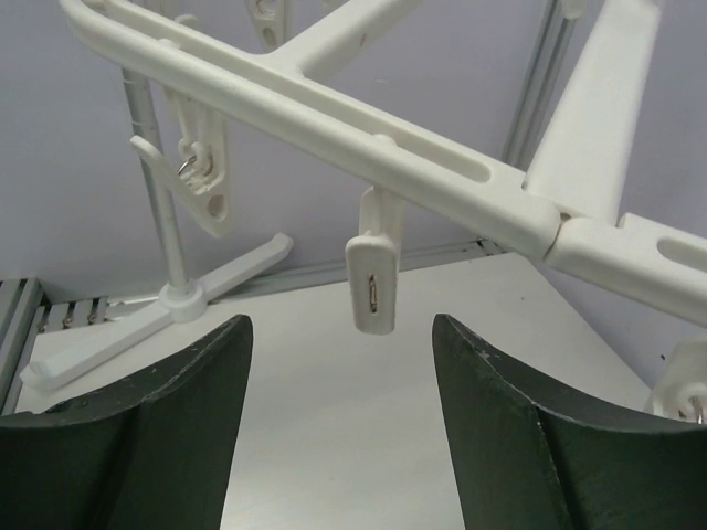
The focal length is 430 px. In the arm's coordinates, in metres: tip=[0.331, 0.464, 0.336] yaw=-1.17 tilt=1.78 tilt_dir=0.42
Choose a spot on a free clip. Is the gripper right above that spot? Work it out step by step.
Free clip: at (375, 285)
Going straight down, the gripper lands at: (342, 327)
Gap right in the picture ≈ 0.008 m
Gap up in the picture ≈ -0.004 m
Picture right, in the arm's axes = (cos(yaw), sin(yaw)) = (cos(-1.17), sin(-1.17)) = (0.390, -0.921)
Picture up, in the arm's axes = (-sin(yaw), cos(yaw)) = (0.921, 0.390)
Move = gap right × picture right + gap up × picture up = 0.008 × (0.390, -0.921) + (-0.004) × (0.921, 0.390) = (-0.001, -0.009) m
New position = tip + move = (0.331, 0.464) + (-0.001, -0.009) = (0.330, 0.455) m
Length of the move = √((-0.001)² + (-0.009)²) = 0.009 m
Lined up (within 0.02 m)? 0.009 < 0.02, so yes
